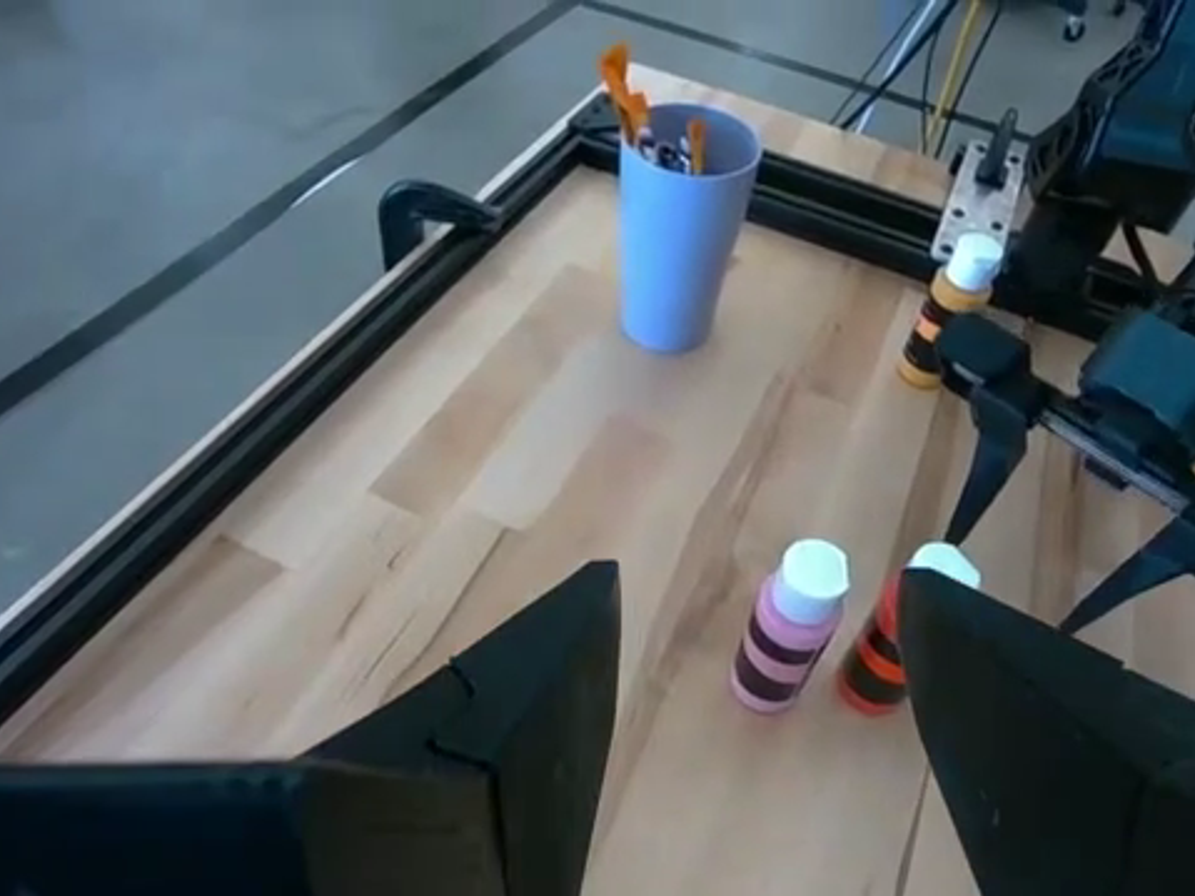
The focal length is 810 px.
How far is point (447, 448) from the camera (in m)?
0.441
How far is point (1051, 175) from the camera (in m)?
0.512
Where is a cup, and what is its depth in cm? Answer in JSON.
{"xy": [684, 210], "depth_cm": 42.3}
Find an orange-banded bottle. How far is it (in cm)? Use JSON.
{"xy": [961, 285], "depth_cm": 46.4}
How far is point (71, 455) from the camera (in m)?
1.388
